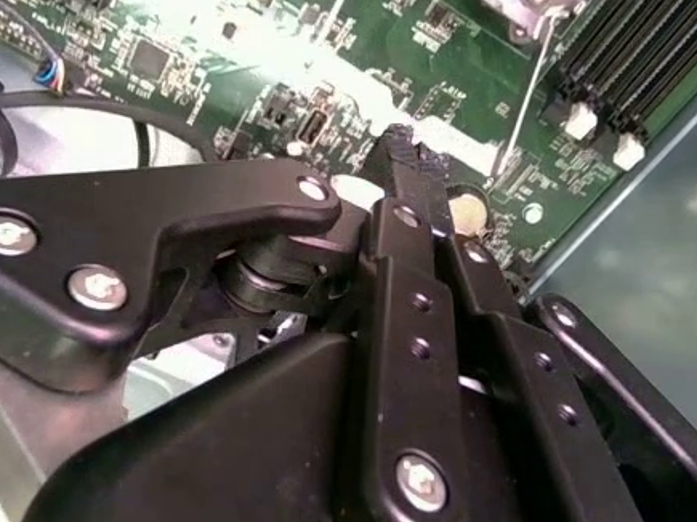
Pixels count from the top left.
Q: Estimate, in the real 3D scene, the distance from the spot at (633, 274) to the spot at (310, 87). Report lengths in mm. A rough figure will do. Just the number.
A: 135
Q: Which one is closer to the lens, the spot at (36, 441) or the spot at (16, 100), in this image?
A: spot at (36, 441)
Q: how far away is the spot at (310, 87) from the camera in this shot
Report lengths in mm. A rough figure will do. Just the number.
A: 214
Q: Estimate the camera's range to the spot at (518, 21). Report lengths in mm. A rough figure will do. Just the number.
A: 187
Q: Is the spot at (584, 284) nearer to the camera than the spot at (196, 441), or the other way round?
A: spot at (196, 441)
Q: How far into the scene is the spot at (633, 274), counting from the camera (mm)? A rough figure will do. Just the number.
A: 233
